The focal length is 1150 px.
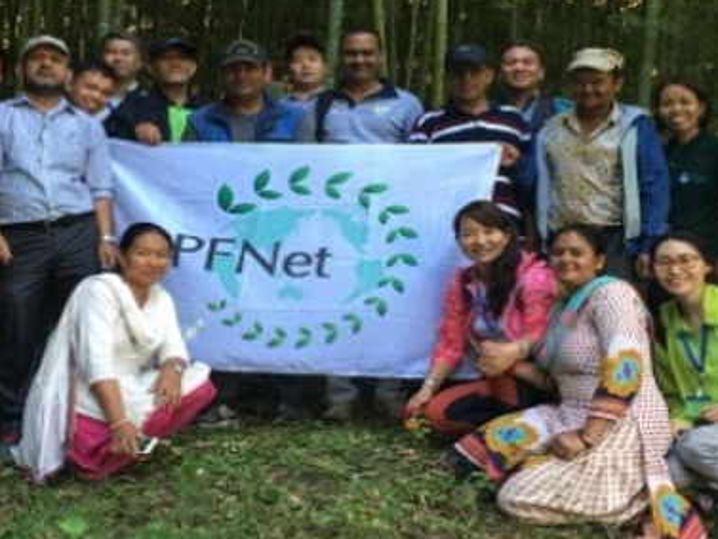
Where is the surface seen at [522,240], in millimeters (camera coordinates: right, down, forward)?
(588, -104, 4146)

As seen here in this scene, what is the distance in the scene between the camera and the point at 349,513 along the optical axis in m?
3.33

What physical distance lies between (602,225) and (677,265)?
473 mm

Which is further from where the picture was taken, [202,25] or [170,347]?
[202,25]

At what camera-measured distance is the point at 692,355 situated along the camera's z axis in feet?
11.7

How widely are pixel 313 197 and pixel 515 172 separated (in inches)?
29.6

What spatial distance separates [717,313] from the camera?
353 centimetres

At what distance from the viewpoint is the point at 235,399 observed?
4462mm

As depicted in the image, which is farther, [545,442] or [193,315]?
[193,315]

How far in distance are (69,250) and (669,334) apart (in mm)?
2003

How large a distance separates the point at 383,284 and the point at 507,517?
1138 millimetres

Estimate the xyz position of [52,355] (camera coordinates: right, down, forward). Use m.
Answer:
(-0.97, 0.27, 3.63)

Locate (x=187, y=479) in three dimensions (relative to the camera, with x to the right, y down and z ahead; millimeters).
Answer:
(-536, 652, 3608)

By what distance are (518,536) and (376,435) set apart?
903 mm

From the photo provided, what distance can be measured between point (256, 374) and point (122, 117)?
1.11m

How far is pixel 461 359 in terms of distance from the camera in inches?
157

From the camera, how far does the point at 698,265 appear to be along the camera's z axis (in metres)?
3.51

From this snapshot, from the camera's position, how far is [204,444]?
156 inches

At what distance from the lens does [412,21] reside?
25.1 feet

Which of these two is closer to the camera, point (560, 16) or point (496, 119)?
point (496, 119)

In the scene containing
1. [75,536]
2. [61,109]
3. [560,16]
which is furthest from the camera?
[560,16]

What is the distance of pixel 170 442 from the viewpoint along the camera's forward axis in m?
3.95

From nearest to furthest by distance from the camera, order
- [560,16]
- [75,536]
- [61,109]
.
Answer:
1. [75,536]
2. [61,109]
3. [560,16]
